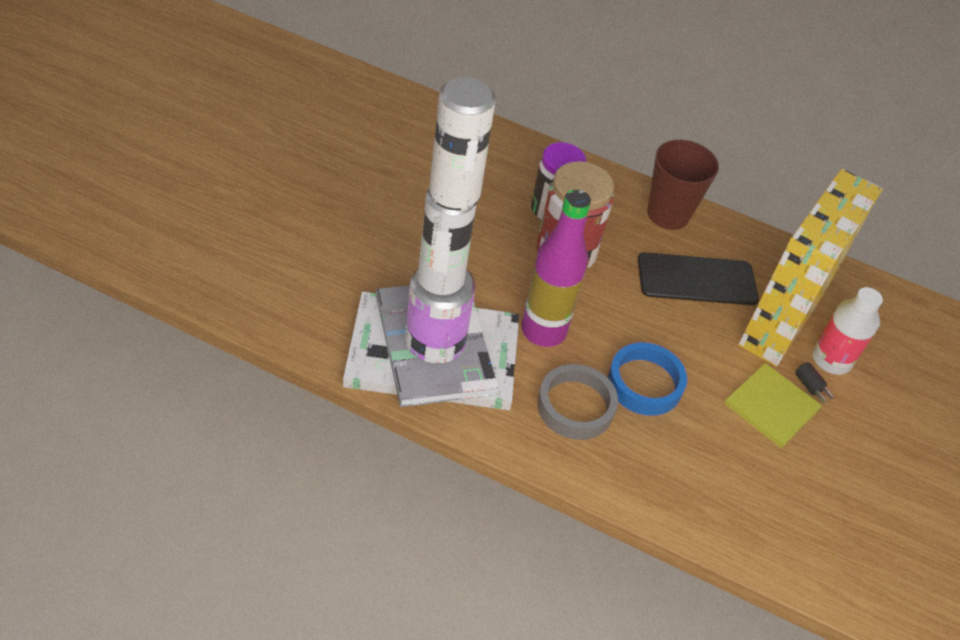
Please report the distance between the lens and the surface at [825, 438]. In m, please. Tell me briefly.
The surface at [825, 438] sits about 1.28 m away.

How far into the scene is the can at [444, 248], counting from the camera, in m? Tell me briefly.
I'd say 1.11 m.

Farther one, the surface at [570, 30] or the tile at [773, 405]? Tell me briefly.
the surface at [570, 30]

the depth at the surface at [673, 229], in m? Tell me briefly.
I'd estimate 1.48 m.

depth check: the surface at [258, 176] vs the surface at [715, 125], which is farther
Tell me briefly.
Farther: the surface at [715, 125]

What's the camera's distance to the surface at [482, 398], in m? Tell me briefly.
I'd estimate 1.24 m.

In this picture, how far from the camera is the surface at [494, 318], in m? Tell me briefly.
Looks like 1.32 m.

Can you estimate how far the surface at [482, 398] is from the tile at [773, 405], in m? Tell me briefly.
~0.37 m

